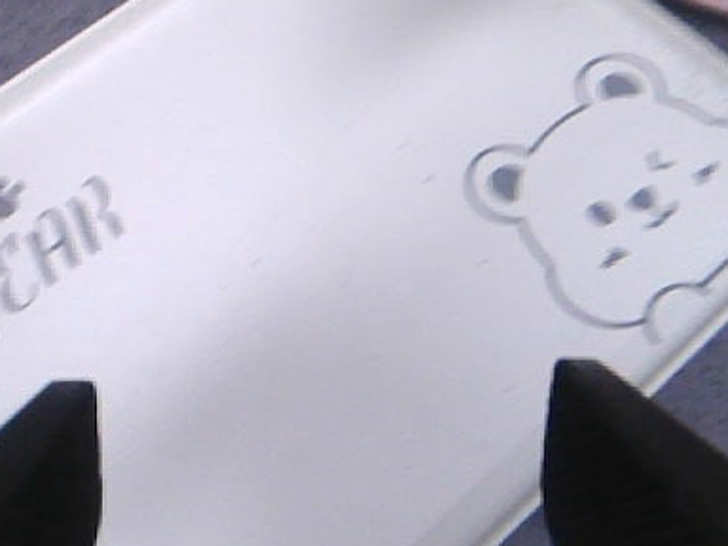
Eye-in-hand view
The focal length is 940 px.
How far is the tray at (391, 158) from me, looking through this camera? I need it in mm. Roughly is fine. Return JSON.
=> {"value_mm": 391}
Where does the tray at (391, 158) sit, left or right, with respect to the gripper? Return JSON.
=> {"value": "right"}
